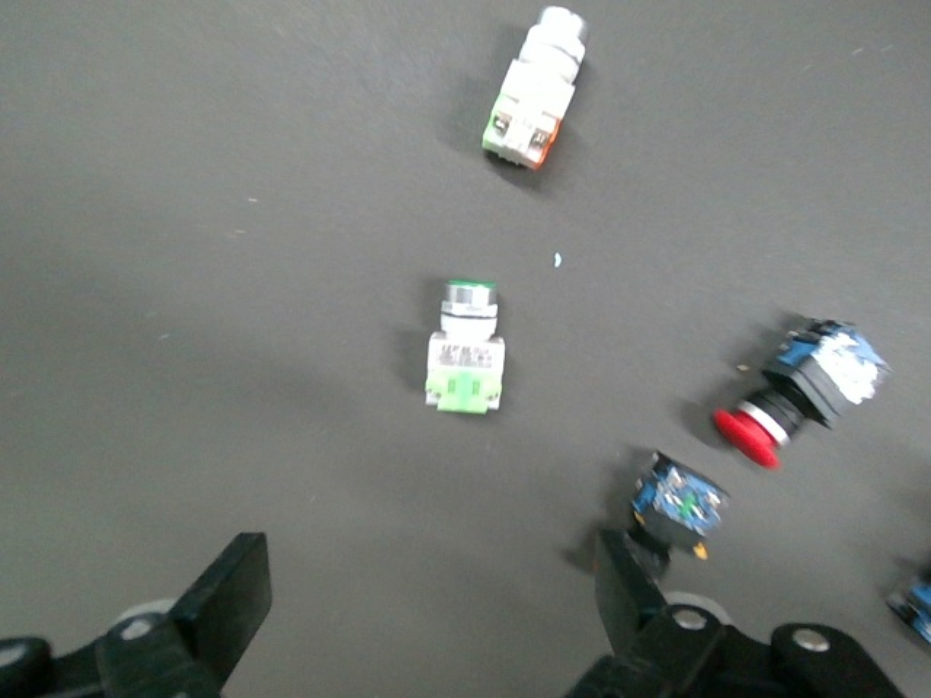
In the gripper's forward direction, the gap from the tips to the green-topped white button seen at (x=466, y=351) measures 11.0 cm.
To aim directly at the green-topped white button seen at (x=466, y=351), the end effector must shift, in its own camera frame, up.
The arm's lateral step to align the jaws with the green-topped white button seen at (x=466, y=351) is 0.8 cm right.
